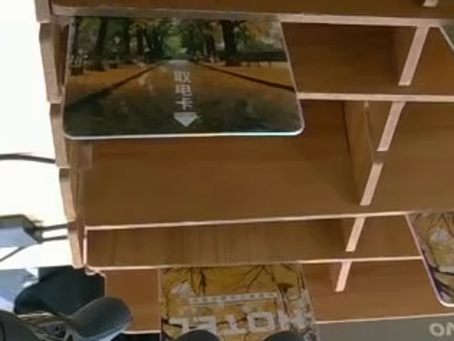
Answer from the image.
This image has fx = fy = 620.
Query: What's the distance to the card at pixel <170, 76> from the camera position? Roughly is fine.
Result: The depth is 6 inches.
Query: Give me the longest visible dimension of the card at pixel <170, 76>. Roughly is fine.
Result: Somewhere around 2 inches.
